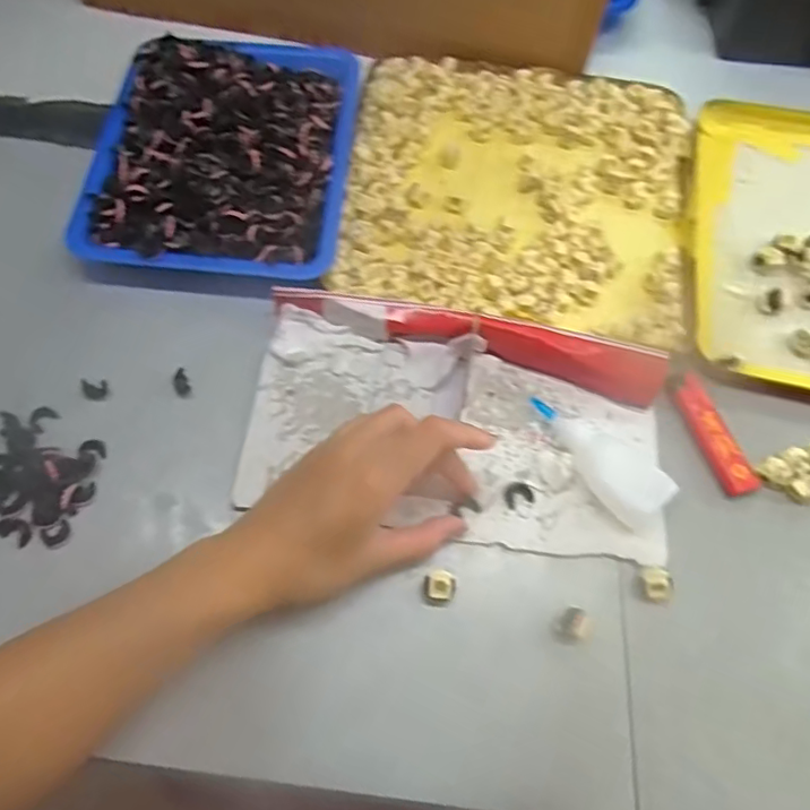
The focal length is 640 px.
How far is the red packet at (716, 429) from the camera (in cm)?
37.4
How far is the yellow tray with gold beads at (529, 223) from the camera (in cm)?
45.4
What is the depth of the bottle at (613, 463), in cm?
35.9
